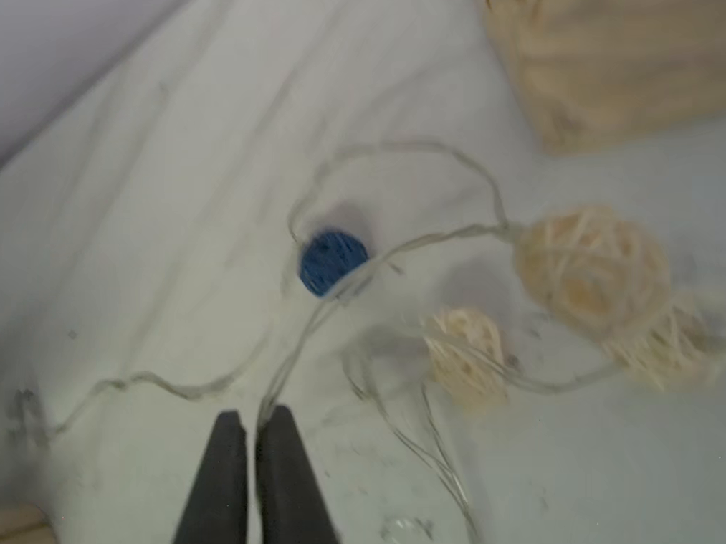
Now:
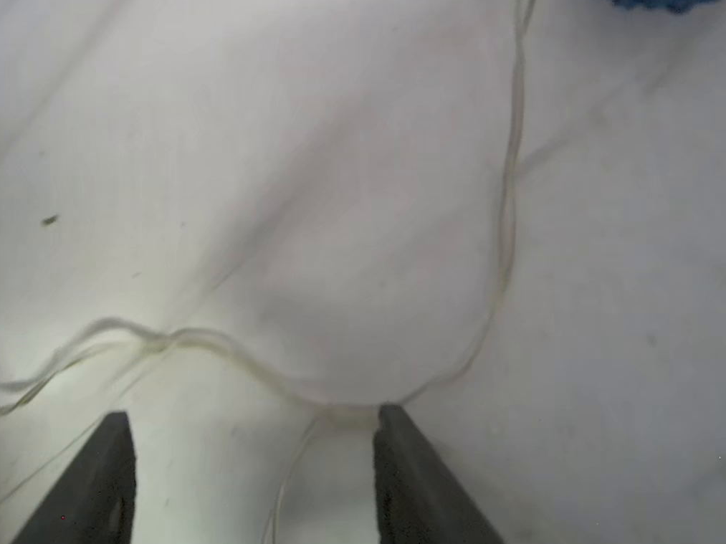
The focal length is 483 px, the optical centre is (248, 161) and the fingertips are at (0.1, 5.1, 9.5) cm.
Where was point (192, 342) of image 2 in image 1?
[139, 379]
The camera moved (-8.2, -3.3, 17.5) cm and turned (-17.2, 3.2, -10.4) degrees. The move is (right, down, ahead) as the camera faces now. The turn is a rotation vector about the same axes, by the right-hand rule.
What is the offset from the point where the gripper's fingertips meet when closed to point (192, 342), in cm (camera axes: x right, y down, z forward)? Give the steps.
Match in image 1: (139, 379)
Lens distortion: small, but non-square pixels can throw off triangulation
Estimated depth ≈ 12.9 cm
Right of the camera ≈ -1.5 cm
Down from the camera ≈ 4.5 cm
Offset = (right, down, depth) − fingertips = (-1.5, 4.5, 12.9) − (0.1, 5.1, 9.5) = (-1.6, -0.6, 3.4) cm
Between the fingers? no
